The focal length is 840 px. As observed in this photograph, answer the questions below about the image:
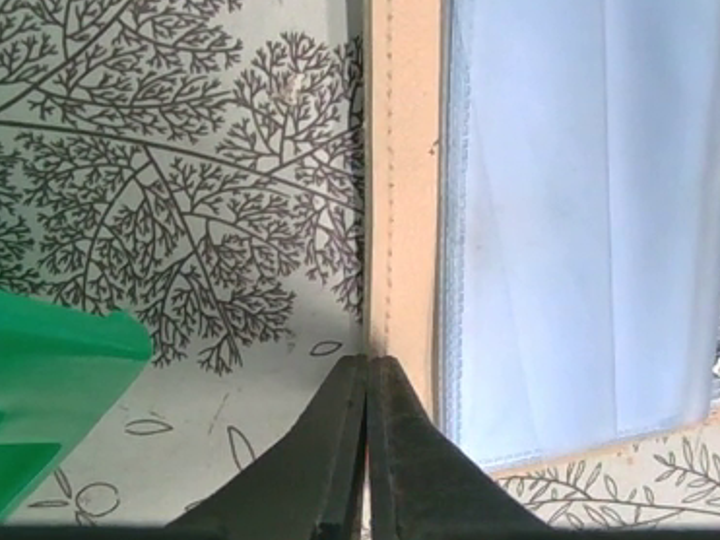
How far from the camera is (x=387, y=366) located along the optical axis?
13.9 centimetres

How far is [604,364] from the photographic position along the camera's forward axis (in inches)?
6.57

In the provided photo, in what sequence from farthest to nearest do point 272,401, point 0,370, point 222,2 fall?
point 272,401 > point 222,2 > point 0,370

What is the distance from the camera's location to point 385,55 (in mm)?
135

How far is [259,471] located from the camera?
0.304ft

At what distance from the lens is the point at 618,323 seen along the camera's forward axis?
165 mm

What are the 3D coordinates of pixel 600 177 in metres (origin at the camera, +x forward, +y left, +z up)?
(0.154, -0.045, 0.017)

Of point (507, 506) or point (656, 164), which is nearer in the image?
point (507, 506)

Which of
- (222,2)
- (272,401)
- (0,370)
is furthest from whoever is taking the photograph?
(272,401)

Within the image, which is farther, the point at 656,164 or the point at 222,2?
the point at 656,164

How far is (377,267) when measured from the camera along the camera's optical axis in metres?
0.14

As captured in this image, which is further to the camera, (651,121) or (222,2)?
(651,121)

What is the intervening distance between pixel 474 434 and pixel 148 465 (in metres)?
0.06

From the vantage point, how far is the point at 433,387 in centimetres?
15.5

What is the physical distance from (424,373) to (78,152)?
71mm

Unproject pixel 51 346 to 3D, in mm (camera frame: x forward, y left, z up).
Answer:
(83, 30, -8)

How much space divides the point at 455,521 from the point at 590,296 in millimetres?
92

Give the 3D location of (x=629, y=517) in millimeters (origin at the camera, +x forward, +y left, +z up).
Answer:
(186, -61, -56)

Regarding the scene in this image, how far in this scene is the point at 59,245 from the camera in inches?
5.06

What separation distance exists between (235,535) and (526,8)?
0.10 m

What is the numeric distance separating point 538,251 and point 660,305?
0.108 feet

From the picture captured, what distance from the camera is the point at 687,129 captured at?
15.8 cm

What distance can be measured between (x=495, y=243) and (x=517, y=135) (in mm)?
20
